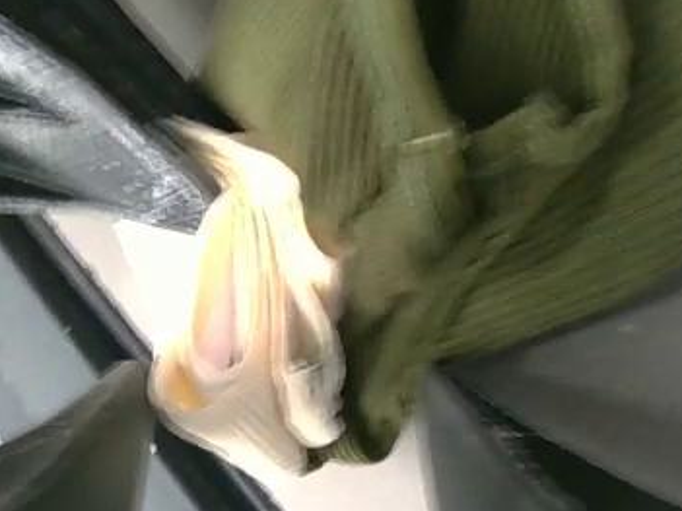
Q: the depth at the spot at column 292, row 459? [cm] Round it. Digits only.
A: 15
Q: The spot at column 496, row 344 vs the spot at column 65, row 424, which is nearer the lens?
A: spot at column 65, row 424
Q: Could you check if the spot at column 473, row 340 is closer to the camera than 30 centimeters?
A: yes
